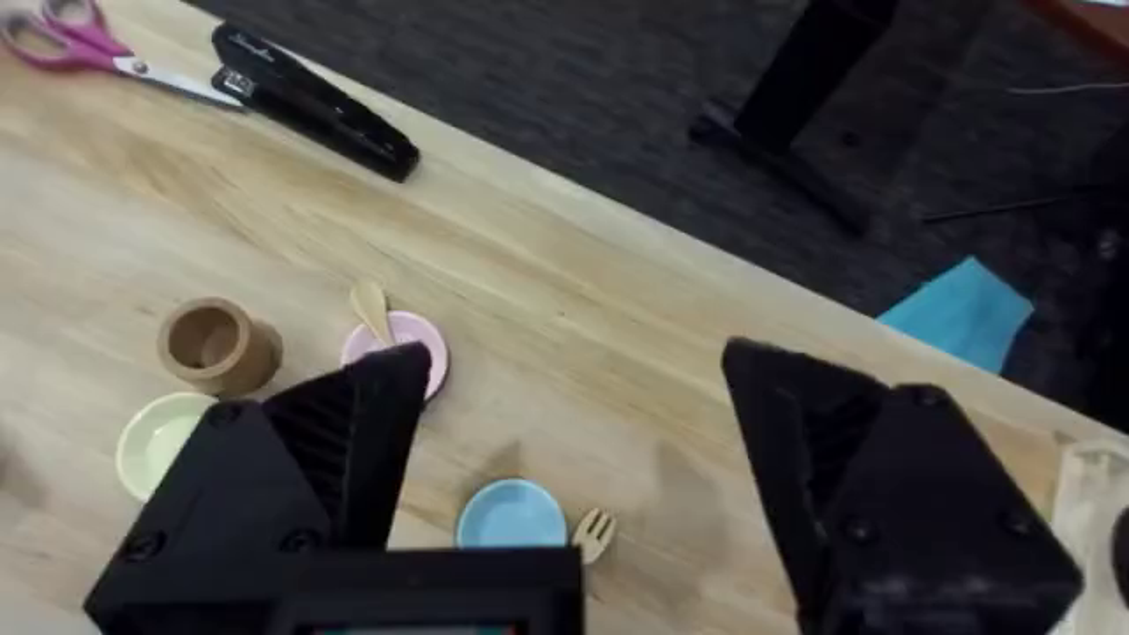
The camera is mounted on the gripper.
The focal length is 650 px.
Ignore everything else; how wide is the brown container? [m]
0.077

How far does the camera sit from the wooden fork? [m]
0.488

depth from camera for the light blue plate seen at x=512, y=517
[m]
0.477

